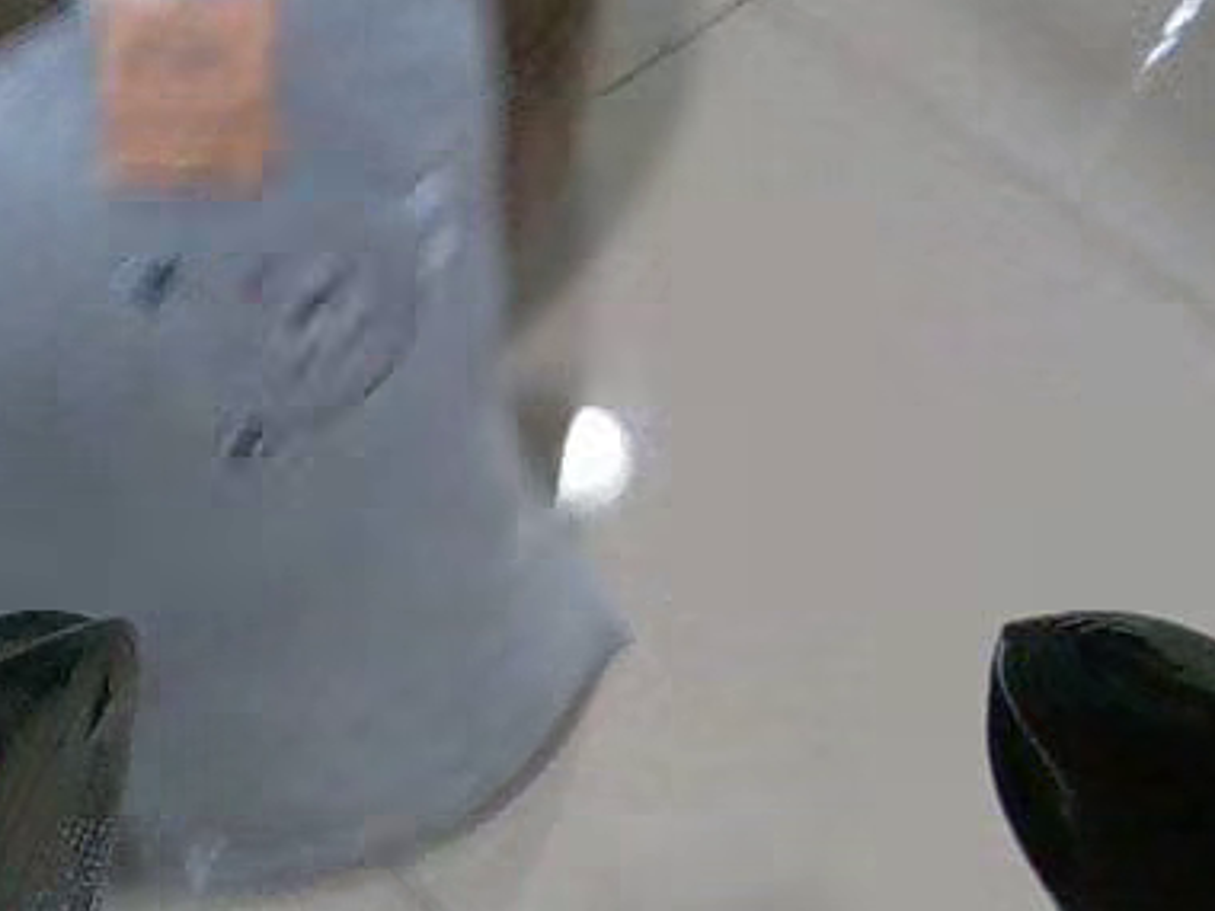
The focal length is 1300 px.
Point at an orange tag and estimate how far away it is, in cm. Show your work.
Pixel: (187, 62)
Edges: (100, 91), (273, 91)
Apparent span = 273 − 100 = 173 px
Actual span ≈ 4.3 cm
Distance from the camera = focal length × actual span ÷ apparent span = 1300 × 4.3 ÷ 173 = 32.3 cm
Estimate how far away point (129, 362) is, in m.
0.341
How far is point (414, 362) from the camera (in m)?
0.387
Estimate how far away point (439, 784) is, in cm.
55.1
